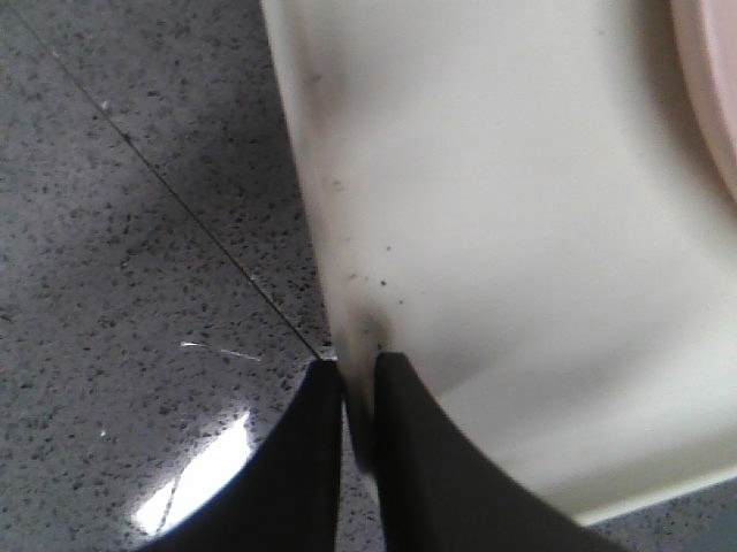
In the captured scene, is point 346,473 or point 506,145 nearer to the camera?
point 506,145

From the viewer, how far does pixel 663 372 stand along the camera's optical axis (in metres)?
0.14

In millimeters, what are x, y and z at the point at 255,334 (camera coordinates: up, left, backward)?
(-32, 39, -220)

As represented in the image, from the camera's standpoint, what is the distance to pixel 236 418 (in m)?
0.22

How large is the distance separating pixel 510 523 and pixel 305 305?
16.2 cm

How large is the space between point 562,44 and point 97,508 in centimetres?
22.0

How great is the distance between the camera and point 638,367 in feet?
0.44

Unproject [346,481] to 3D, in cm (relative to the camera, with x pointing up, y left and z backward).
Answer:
(-9.0, 0.4, -22.3)

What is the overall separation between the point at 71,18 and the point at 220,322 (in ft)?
0.41

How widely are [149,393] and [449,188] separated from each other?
150 mm

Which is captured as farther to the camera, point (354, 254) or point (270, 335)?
point (270, 335)

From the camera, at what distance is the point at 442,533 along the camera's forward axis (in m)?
0.06

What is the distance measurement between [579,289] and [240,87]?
12.5 centimetres

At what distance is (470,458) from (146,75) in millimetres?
179

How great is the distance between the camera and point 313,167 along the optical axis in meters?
0.13

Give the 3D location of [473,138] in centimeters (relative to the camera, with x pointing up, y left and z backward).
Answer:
(2.6, -2.7, -12.8)

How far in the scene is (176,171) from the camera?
20.9cm

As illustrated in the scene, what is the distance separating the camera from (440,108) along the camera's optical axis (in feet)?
0.42

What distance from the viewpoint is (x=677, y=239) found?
5.39 inches

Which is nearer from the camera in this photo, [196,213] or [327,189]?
[327,189]

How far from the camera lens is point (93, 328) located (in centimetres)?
21.3
